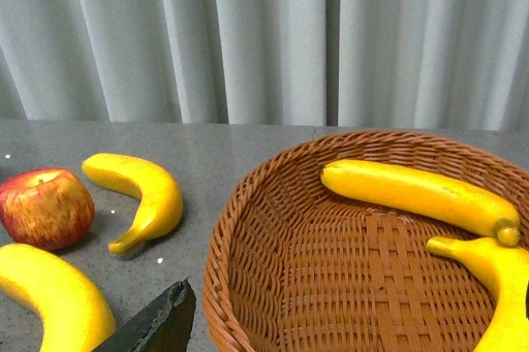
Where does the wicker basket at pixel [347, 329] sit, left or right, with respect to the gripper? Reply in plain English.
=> The lateral correction needed for the wicker basket is to the right.
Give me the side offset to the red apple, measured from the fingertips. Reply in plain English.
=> The lateral move that lines the hand up with the red apple is 0.231m to the left.
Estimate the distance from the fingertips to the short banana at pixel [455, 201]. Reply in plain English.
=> Distance from the claw tips to the short banana at pixel [455, 201] is estimated at 0.266m.
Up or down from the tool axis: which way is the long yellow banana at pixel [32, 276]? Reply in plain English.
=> In the end effector's frame, the vertical direction toward the long yellow banana at pixel [32, 276] is down.
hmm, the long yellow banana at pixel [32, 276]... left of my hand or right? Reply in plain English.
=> Relative to my fingers, the long yellow banana at pixel [32, 276] is on my left.
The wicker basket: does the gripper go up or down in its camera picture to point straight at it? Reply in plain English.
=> For the jaws to point directly at the wicker basket, the camera frame direction is down.
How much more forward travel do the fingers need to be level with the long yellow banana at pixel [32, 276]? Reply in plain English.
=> The remaining forward travel before the fingers are even with the long yellow banana at pixel [32, 276] is 0.142m.
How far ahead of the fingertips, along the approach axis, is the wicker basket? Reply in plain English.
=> The forward distance from the fingertips along the gripper's axis to the wicker basket is 0.117m.
